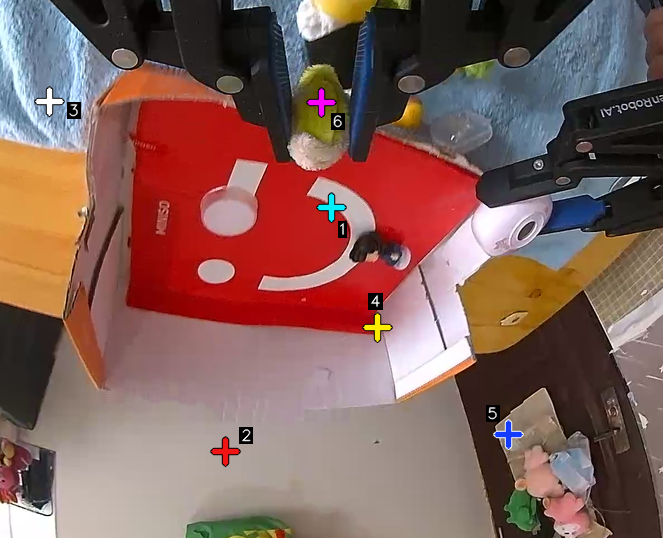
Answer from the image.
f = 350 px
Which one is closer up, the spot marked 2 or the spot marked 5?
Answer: spot marked 2
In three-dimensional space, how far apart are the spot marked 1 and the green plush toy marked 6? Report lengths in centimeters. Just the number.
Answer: 15.2
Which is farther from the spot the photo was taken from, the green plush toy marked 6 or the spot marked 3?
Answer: spot marked 3
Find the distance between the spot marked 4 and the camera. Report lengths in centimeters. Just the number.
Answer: 37.5
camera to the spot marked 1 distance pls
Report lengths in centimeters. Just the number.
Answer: 25.1
